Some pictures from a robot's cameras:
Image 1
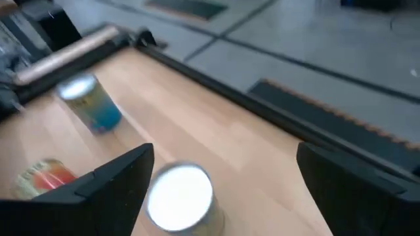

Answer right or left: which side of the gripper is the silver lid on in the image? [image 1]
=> left
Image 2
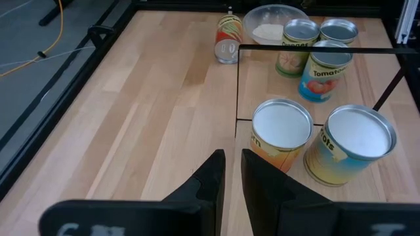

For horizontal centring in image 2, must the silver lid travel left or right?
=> left
